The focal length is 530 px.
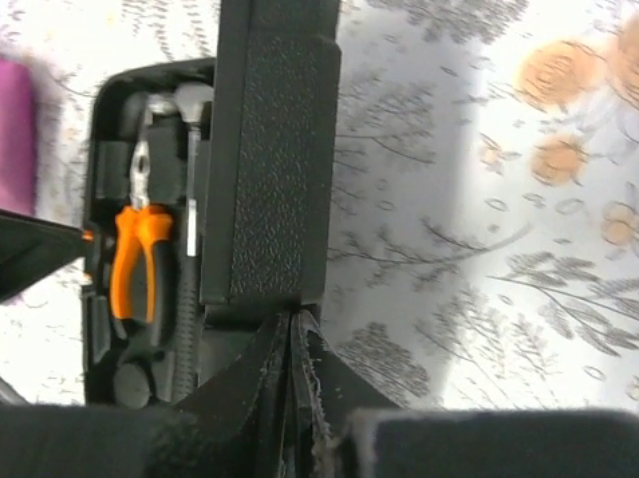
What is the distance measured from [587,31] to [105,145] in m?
0.296

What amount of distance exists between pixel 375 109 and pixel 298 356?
20.1cm

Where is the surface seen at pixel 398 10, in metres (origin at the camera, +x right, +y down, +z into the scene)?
(0.040, -0.117, 0.274)

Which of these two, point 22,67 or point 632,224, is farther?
point 22,67

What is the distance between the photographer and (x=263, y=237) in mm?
146

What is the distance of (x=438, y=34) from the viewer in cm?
26.3

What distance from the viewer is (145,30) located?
37.2 cm

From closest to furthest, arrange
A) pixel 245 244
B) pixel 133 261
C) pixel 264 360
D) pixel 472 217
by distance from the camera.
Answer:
pixel 264 360 < pixel 245 244 < pixel 472 217 < pixel 133 261

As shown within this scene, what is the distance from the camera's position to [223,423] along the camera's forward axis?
7.1 cm

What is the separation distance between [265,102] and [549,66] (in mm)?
152

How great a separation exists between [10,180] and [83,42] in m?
0.131

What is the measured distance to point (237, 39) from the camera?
0.488 feet

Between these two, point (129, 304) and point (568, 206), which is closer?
point (568, 206)

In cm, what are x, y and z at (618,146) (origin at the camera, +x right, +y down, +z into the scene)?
(12.4, -3.8, 22.5)

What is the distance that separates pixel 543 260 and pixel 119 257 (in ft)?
0.855

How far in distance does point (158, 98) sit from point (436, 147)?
0.182 m

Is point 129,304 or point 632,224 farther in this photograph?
point 129,304

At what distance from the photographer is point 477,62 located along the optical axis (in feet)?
0.834

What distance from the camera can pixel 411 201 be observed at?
0.272 meters

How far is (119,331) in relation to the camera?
1.171 ft

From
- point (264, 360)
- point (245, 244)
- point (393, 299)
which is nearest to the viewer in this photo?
point (264, 360)

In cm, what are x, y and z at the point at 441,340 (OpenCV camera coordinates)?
(6.1, 5.1, 26.5)

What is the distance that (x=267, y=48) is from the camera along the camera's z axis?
0.149 meters
